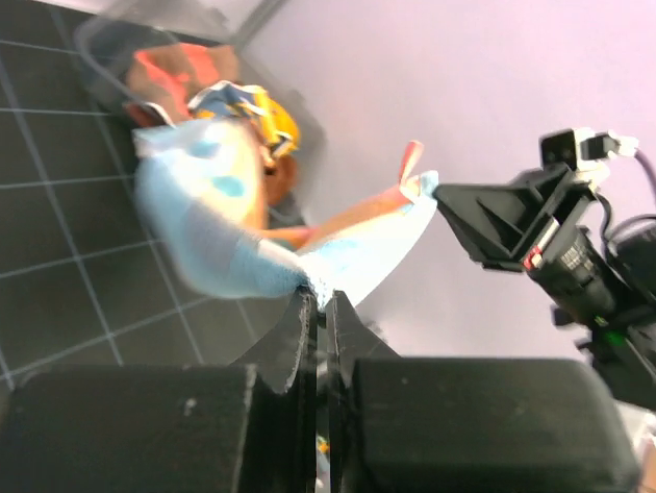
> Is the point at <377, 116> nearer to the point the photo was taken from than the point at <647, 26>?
No
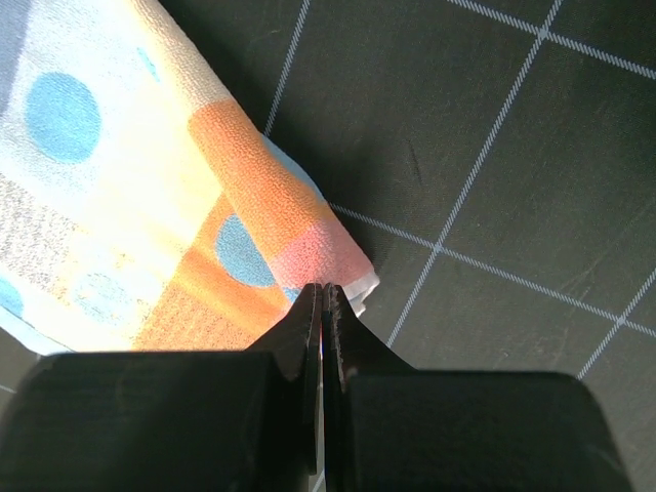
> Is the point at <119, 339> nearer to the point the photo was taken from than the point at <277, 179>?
No
